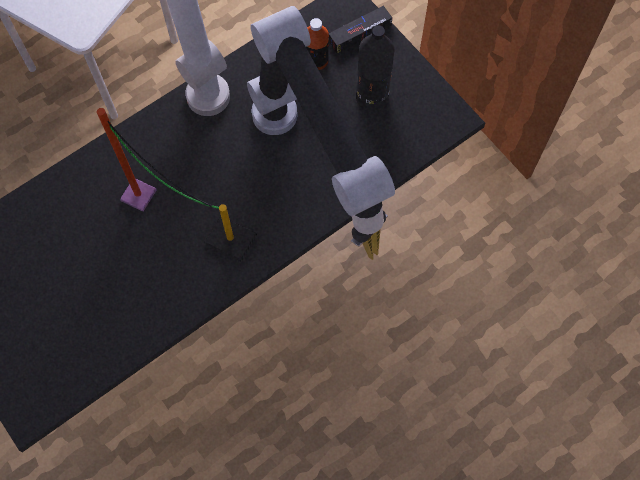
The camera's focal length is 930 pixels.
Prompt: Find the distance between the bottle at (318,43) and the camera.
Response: ~2.42 meters

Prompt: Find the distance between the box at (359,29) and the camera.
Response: ~2.54 meters

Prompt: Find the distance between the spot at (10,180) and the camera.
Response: ~3.29 meters

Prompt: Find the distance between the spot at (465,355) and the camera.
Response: ~3.05 meters

